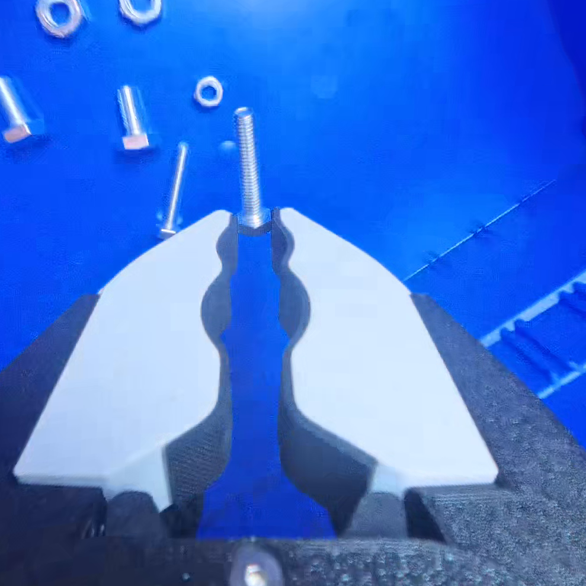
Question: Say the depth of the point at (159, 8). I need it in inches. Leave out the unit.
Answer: 5.6

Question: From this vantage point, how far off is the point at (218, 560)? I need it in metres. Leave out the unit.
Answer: 0.054

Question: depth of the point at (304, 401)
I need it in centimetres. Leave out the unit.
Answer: 7.6

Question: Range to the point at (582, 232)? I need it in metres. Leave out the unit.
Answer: 0.188

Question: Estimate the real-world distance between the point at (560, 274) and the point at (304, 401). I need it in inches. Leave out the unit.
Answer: 5.6

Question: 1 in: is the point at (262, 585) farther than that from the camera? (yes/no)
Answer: Yes.

